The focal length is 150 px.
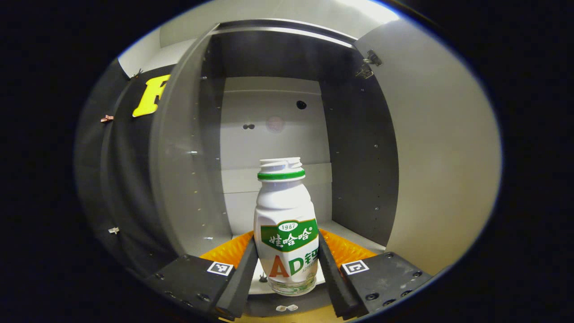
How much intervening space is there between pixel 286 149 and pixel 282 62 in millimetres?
323

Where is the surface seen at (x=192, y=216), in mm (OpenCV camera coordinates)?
(-132, 84, 159)

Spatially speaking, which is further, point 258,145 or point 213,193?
point 258,145

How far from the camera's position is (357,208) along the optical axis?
0.351 m

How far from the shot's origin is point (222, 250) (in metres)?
0.090

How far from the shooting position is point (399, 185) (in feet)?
0.665

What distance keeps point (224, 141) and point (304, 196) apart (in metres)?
0.378

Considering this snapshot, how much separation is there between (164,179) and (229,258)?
0.351ft

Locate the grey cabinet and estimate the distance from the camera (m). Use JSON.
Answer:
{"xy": [273, 148], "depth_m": 0.444}

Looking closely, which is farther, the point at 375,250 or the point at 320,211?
the point at 320,211

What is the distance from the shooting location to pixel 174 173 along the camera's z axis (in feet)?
0.427

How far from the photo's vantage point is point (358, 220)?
13.40 inches

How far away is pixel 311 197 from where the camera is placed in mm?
472

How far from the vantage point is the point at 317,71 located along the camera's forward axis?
39.8cm

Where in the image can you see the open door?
(439,148)

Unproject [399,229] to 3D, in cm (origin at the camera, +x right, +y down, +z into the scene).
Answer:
(22.1, 14.5, 18.6)

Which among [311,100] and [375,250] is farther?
[311,100]

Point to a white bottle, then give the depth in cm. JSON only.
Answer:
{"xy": [287, 224], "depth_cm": 9.6}

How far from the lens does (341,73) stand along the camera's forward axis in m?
0.333

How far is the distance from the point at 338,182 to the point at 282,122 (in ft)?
0.950
